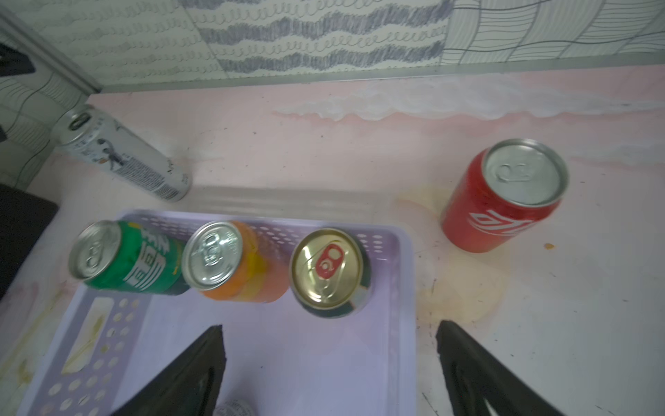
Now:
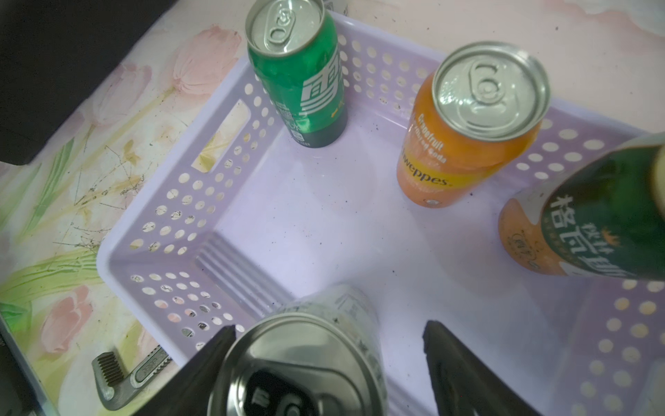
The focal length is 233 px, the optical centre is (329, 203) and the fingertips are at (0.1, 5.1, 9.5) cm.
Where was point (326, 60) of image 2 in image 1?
[136, 257]
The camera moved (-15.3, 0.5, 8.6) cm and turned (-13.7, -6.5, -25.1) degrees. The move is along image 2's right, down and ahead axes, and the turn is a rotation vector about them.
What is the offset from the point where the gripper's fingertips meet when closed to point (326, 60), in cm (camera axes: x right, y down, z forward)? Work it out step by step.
Match in image 1: (136, 257)
Lens distortion: small
Without the rotation = (136, 257) rotated by (13.7, 6.5, 25.1) degrees = (181, 125)
Shift in x = 181 - 326 = -145 px
Pixels from centre = 181 - 329 = -148 px
Depth = (focal length × move right - pixels from centre × move ahead) / shift = (233 × (-15.3) - (-148) × 8.6) / (-145) = (-3564.9 - (-1272.8)) / (-145) = -2292.1 / (-145) = 15.8 cm
Right of the camera ≈ -0.2 cm
Down from the camera ≈ -9.0 cm
Offset = (right, down, depth) - fingertips = (-0.2, -9.0, 15.8) - (0.1, 5.1, 9.5) = (-0.3, -14.1, 6.3) cm
If I closed now, would that point be between the fingertips? no
